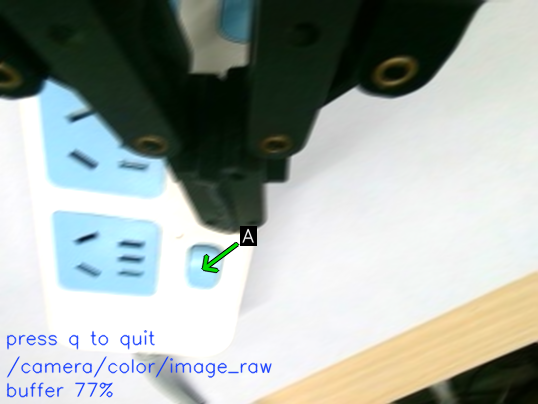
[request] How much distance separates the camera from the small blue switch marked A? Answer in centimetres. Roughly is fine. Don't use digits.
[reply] thirteen centimetres
